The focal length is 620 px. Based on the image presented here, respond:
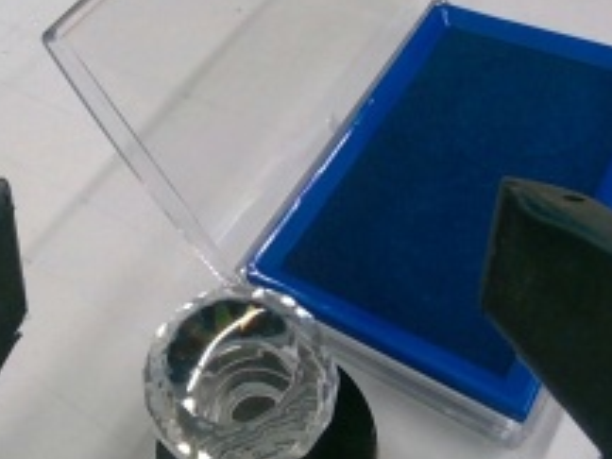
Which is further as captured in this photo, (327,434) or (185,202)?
(185,202)

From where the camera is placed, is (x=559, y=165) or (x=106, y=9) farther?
(x=559, y=165)

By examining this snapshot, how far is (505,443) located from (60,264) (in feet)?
0.478

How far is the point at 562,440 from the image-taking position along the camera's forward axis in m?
0.163

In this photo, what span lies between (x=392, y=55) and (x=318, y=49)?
1.16 inches

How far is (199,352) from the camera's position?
106 mm

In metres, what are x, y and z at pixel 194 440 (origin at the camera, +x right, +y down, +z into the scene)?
(-0.020, 0.037, 0.103)

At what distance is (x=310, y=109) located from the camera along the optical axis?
214 millimetres

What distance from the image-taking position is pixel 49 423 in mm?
169

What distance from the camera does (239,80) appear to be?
0.586 ft

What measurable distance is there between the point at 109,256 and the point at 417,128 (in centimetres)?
11.0

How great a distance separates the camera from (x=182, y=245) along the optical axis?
203mm

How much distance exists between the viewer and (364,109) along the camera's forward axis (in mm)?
209

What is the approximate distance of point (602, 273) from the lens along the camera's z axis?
0.083 metres

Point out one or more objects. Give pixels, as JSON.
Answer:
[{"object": "clear faceted stamp", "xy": [239, 378]}]

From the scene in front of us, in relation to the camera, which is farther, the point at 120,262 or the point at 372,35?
the point at 372,35

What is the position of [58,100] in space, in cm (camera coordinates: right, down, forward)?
(-10.4, -5.4, 24.7)

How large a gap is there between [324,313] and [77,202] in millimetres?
104
